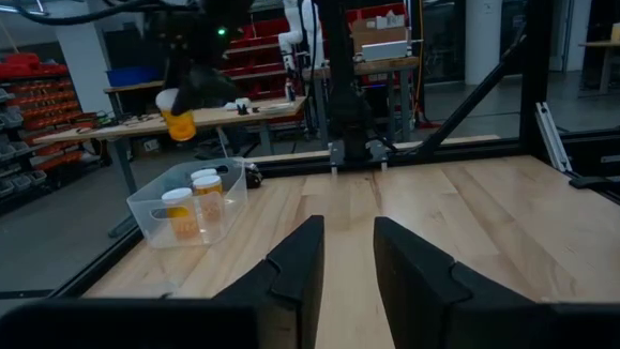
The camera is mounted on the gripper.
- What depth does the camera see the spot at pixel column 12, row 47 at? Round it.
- 4.33 m.
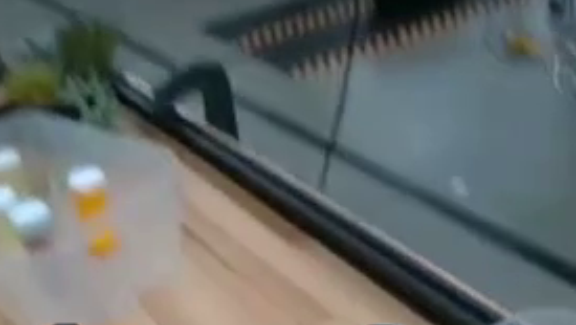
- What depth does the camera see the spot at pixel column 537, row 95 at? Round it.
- 2.47 m.
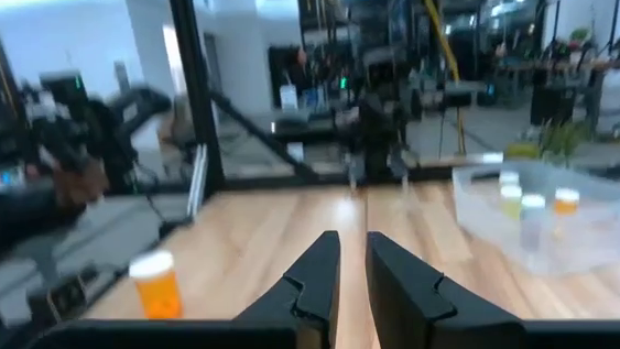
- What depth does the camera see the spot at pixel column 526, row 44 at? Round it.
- 3.95 m.
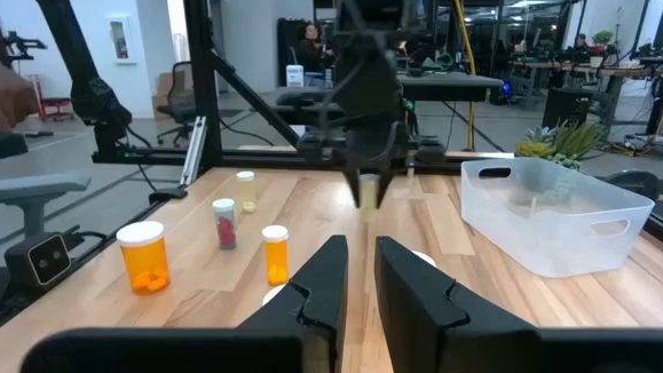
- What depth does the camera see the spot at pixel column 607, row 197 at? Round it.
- 0.45 m.
